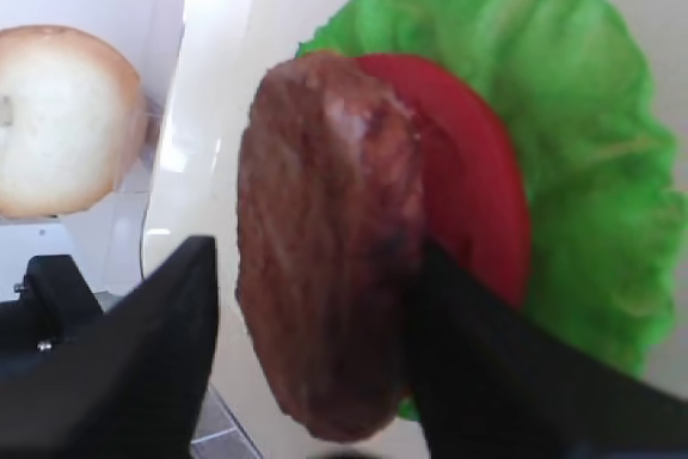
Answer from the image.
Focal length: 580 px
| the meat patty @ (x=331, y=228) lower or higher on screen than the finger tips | higher |
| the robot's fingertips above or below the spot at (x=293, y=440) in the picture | above |
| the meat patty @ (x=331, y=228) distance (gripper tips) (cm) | 2.6 |
